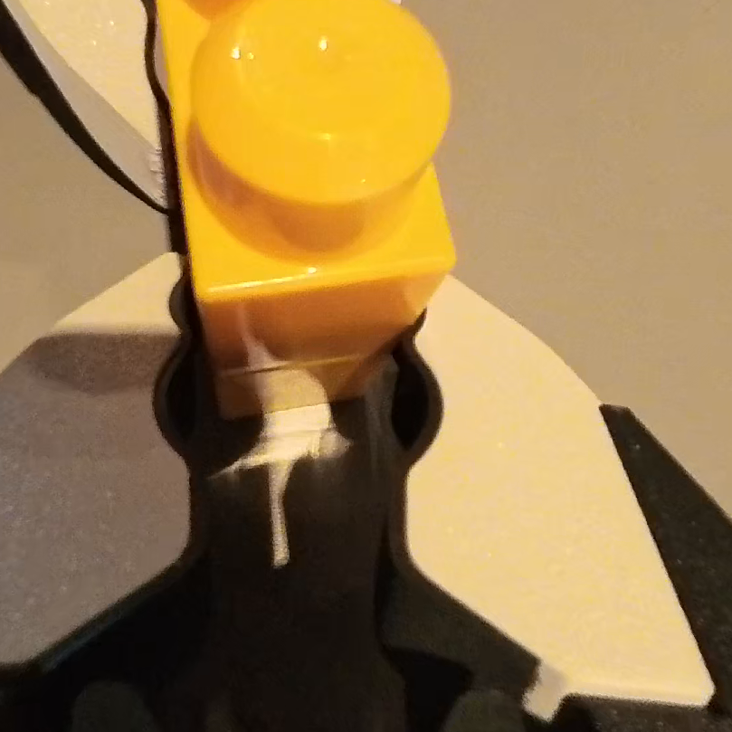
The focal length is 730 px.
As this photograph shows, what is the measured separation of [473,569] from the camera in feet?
0.239

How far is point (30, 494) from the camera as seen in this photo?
75 millimetres

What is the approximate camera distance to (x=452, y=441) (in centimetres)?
8.6

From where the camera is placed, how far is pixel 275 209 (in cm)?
7.3

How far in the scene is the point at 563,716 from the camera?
0.067m

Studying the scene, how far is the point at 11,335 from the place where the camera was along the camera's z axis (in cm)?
15.1

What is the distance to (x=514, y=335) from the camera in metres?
0.106

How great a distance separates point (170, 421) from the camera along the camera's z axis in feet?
0.317
